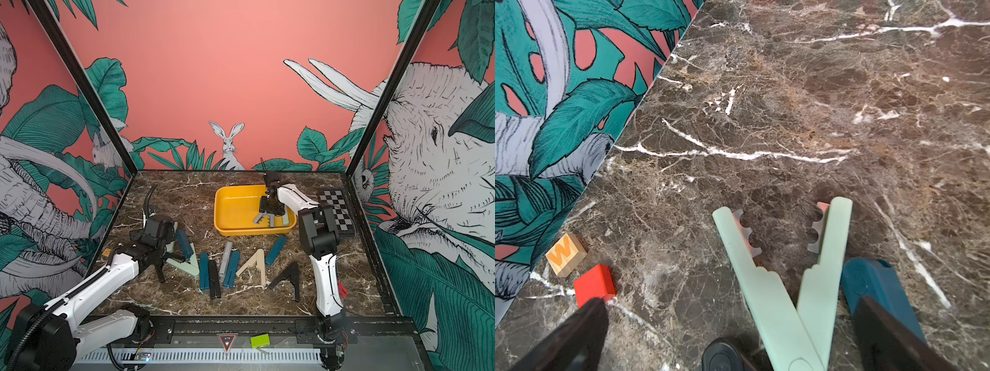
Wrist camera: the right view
- How far should you strafe to line up with the mint-green V-shaped pliers @ 765,299, in mm?
- right by 28 mm
- What's the remaining forward stroke to the mint-green V-shaped pliers @ 765,299, in mm?
- 66 mm
